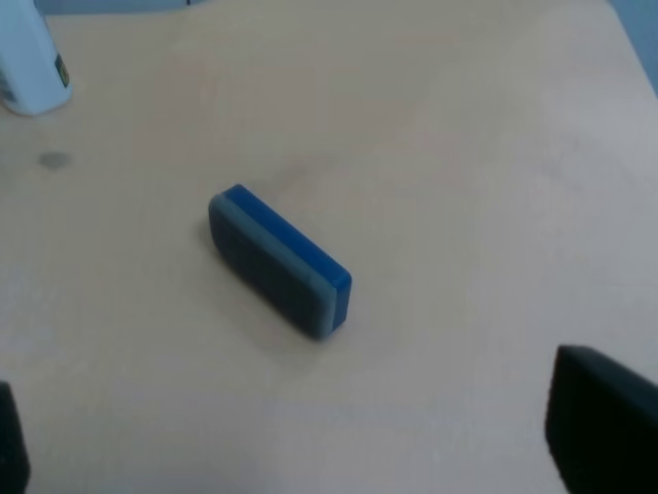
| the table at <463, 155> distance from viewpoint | 498mm. |
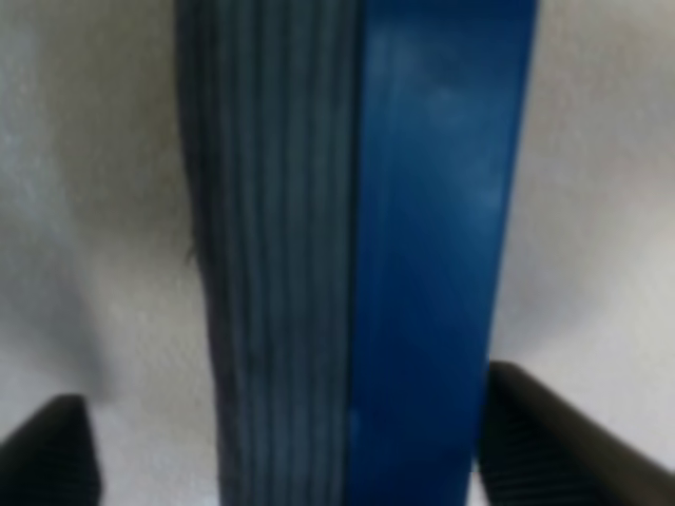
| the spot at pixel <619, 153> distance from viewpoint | 111mm. |
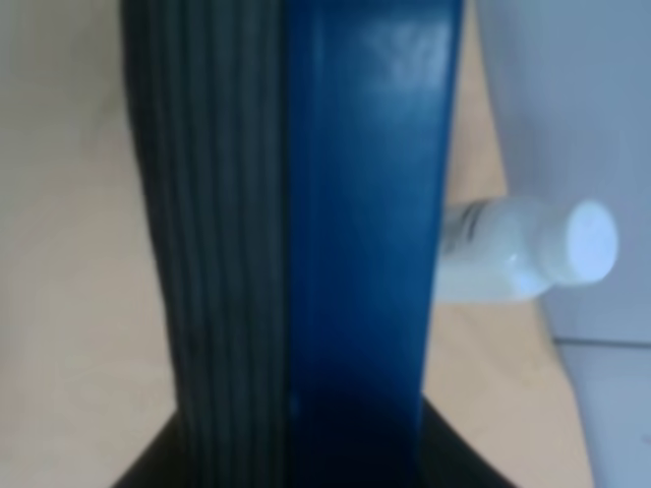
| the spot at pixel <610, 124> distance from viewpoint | 509mm. |
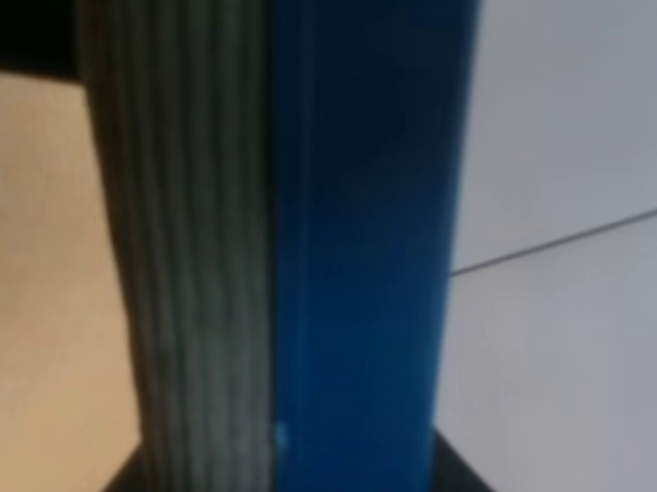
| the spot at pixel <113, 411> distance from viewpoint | 416mm. |
